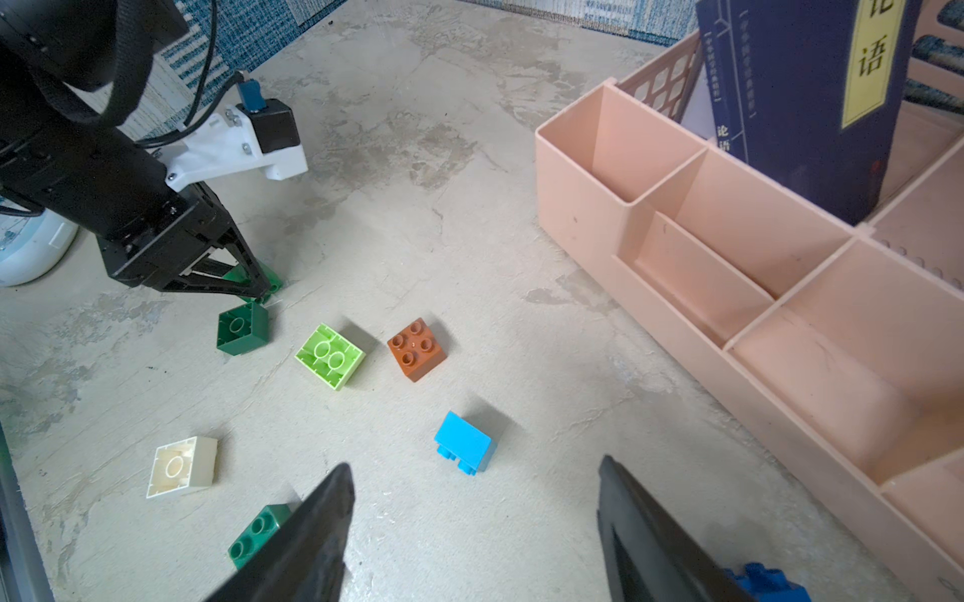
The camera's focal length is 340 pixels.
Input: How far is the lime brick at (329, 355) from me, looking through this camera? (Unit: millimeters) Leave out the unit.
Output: 259
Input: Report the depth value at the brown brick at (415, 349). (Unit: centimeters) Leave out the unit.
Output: 25.2
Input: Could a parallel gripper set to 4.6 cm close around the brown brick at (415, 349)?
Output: Yes
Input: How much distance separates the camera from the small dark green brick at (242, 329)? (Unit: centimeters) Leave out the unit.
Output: 28.4
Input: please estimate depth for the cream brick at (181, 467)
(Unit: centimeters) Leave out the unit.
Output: 24.6
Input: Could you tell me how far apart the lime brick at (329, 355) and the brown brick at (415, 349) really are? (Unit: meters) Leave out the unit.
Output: 0.068
